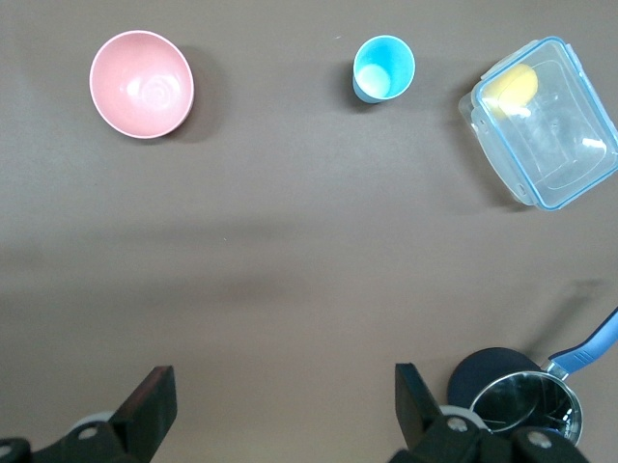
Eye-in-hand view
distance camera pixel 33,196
54.9 cm
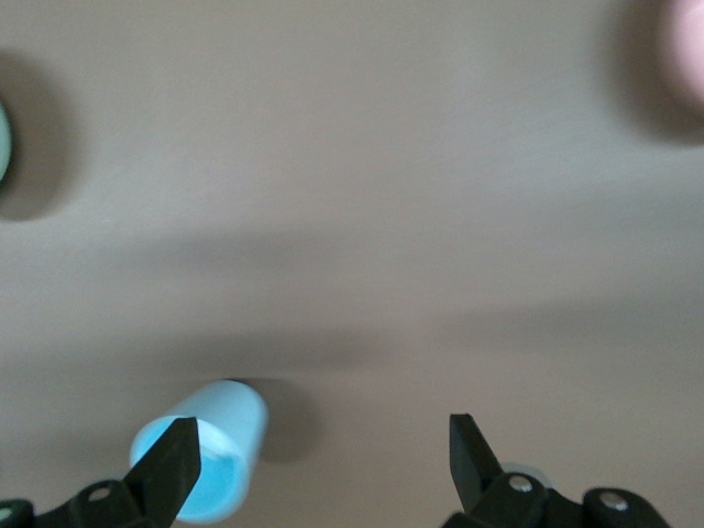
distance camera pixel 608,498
9.5 cm
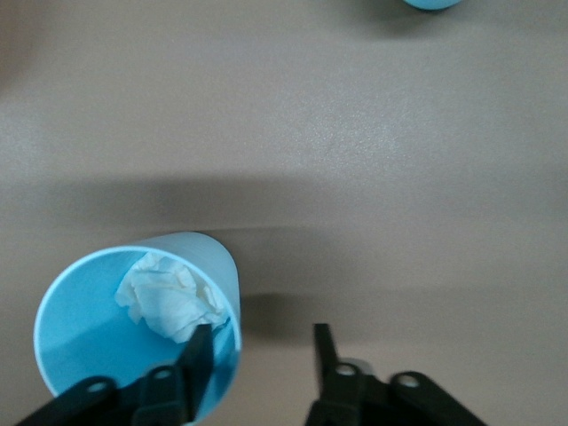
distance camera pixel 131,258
18.0 cm
